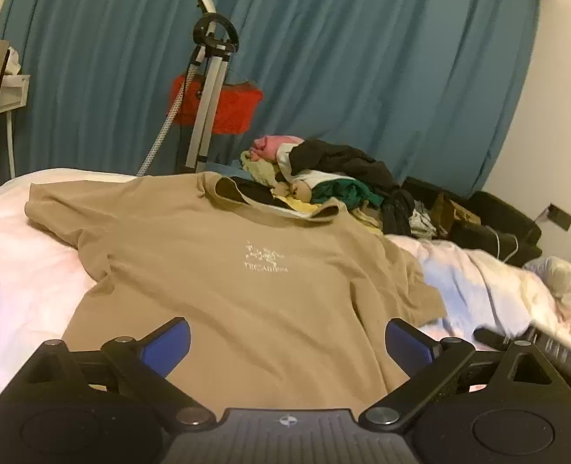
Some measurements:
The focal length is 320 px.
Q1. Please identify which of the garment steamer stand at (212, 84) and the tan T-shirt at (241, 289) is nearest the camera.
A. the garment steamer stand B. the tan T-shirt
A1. B

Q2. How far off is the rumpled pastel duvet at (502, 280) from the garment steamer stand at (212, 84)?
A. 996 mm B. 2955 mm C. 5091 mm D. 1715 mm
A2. A

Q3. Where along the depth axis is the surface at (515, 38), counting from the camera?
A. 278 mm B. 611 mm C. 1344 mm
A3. C

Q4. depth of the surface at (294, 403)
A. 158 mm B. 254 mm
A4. B

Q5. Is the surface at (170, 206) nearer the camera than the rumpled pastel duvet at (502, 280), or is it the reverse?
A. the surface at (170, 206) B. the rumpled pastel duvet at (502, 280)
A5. A

